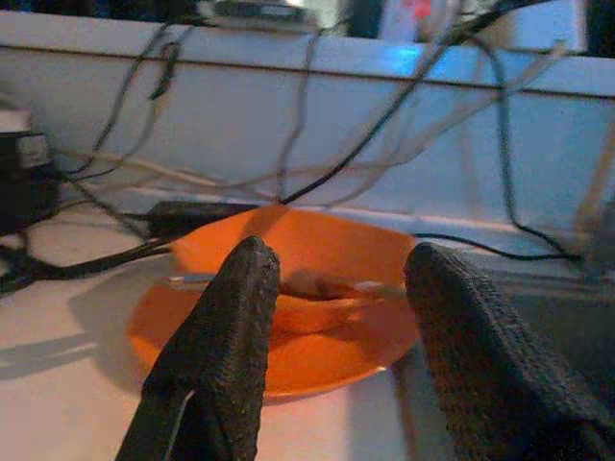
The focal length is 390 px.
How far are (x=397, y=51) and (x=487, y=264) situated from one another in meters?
0.26

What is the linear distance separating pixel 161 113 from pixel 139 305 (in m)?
0.26

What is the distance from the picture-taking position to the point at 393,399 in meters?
0.25

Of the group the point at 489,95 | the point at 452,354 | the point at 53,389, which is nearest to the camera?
the point at 452,354

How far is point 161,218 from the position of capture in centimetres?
45.4

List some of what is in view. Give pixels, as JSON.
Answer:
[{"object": "orange dishes", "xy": [287, 317]}, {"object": "thin utensil", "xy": [336, 285]}]

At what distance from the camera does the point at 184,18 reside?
42.2cm

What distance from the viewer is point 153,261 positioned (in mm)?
404

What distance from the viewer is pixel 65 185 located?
1.626 feet

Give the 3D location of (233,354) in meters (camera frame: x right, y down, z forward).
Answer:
(-0.012, 0.020, 0.063)

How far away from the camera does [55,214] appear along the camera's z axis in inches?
19.04

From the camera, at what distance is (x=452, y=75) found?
41.2 cm

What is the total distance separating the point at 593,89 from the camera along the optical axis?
0.41 metres

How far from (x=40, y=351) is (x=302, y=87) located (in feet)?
1.14

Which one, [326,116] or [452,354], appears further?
[326,116]

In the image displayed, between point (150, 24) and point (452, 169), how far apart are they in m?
0.38

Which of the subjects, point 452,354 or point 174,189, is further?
point 174,189

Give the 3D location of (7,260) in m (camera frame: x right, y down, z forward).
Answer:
(-0.285, 0.027, 0.362)
